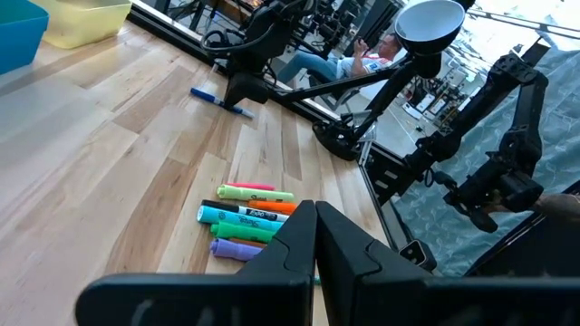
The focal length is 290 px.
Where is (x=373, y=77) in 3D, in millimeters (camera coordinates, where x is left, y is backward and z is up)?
(-207, -741, 224)

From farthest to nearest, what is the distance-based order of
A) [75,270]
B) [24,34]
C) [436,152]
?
[436,152] > [24,34] > [75,270]

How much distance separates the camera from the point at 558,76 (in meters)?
2.073

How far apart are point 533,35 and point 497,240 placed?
10.814 feet

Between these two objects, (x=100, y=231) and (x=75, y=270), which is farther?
(x=100, y=231)

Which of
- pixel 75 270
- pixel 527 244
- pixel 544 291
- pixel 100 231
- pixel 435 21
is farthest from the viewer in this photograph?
pixel 527 244

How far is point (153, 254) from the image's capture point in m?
0.280

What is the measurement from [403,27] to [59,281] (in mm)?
688

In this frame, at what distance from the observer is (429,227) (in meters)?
2.725

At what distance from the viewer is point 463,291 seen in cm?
3.5

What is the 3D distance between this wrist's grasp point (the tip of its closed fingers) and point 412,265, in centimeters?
4.9

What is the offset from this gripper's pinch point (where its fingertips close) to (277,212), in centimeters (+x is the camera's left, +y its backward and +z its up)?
(3.0, -31.4, -4.8)

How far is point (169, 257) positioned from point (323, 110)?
658 millimetres

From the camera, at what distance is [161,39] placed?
2.246 feet

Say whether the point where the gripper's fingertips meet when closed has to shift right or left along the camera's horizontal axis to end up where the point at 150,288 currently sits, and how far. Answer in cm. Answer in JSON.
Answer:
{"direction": "left", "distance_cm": 2.7}

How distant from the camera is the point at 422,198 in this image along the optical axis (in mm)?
2896

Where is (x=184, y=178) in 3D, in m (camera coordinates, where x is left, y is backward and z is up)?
(0.139, -0.380, -0.017)

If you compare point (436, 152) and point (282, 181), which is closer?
point (282, 181)

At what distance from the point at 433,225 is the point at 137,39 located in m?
2.750

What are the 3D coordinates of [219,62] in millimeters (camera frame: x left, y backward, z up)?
(176, -717, 252)

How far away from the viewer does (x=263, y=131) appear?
60.7cm

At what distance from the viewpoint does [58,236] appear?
0.246m

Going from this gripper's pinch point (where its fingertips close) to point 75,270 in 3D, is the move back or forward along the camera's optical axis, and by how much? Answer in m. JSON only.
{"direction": "forward", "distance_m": 0.124}

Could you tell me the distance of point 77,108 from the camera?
0.369 m

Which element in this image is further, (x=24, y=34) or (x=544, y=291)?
(x=24, y=34)

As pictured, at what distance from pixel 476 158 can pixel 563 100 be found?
67.0 cm

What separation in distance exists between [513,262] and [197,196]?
8.053 ft
